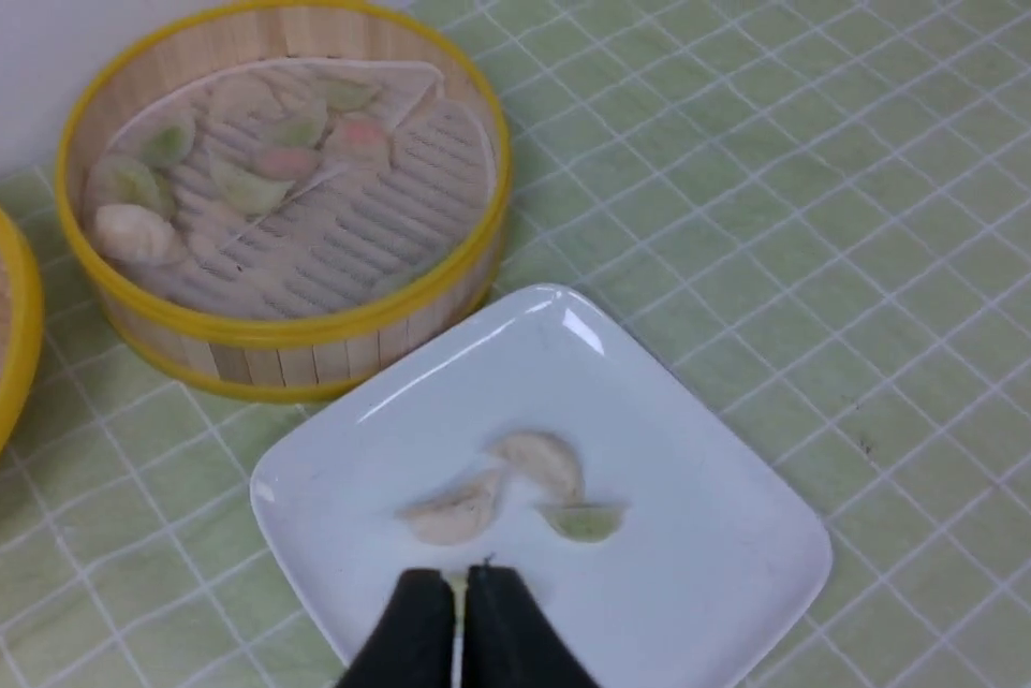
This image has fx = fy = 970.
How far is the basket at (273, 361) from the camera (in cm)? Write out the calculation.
Actual size ≈ 25.7 cm
Edges: (96, 290), (491, 89)
Size in pixels = √((491 − 96)² + (290 − 89)²) = 443 px
Depth = focal length × actual size / size in pixels = 970 × 25.7 / 443 = 56.3 cm
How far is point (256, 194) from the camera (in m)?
0.569
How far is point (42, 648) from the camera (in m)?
0.476
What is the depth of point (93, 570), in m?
0.496
